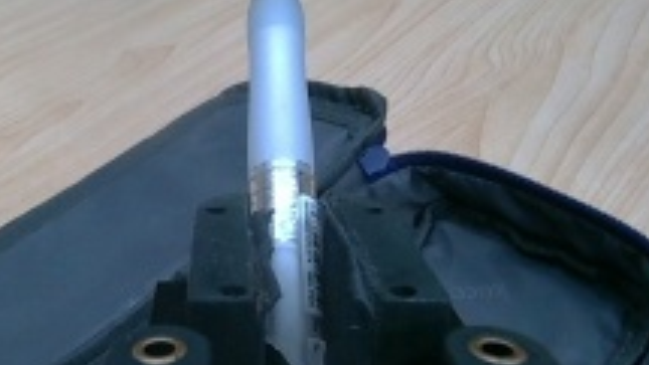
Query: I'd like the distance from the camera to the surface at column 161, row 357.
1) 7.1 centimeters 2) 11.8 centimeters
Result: 1
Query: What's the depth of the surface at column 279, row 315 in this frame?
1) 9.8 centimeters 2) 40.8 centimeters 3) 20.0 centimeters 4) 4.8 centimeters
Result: 1
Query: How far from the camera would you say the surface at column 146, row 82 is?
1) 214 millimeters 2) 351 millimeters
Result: 2
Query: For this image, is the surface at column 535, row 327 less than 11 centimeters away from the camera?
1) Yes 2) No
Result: 2
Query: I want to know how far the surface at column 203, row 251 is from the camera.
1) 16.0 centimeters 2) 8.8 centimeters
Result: 2
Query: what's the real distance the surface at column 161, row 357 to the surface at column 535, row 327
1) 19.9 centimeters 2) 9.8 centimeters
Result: 1
